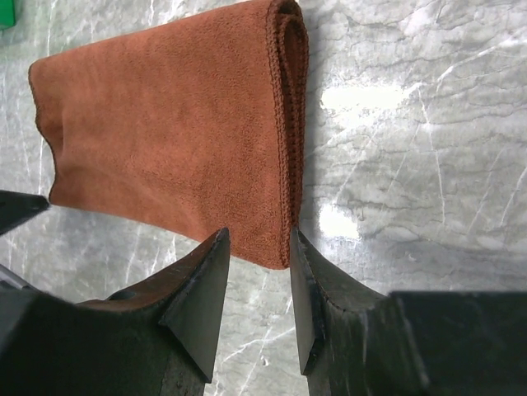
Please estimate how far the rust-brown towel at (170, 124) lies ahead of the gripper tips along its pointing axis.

Approx. 10.8 cm

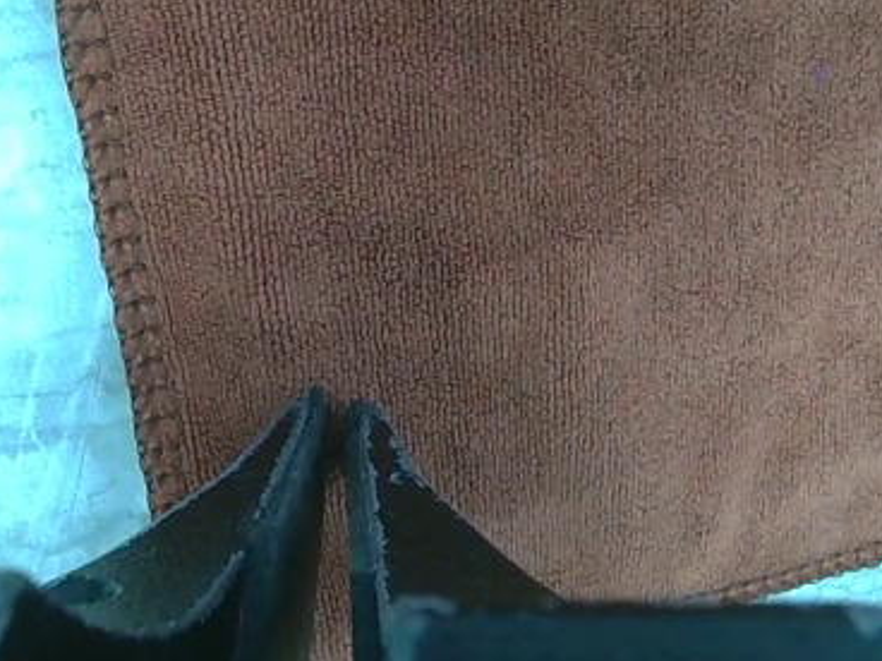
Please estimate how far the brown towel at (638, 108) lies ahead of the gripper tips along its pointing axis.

Approx. 3.9 cm

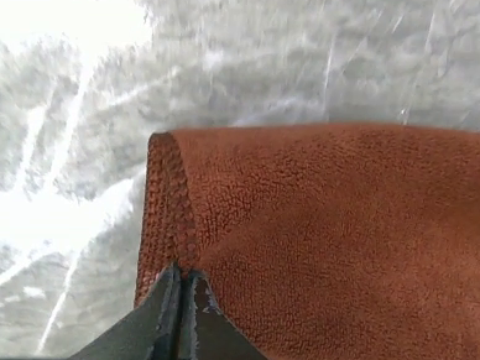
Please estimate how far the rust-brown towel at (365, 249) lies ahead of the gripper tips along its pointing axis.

Approx. 4.1 cm

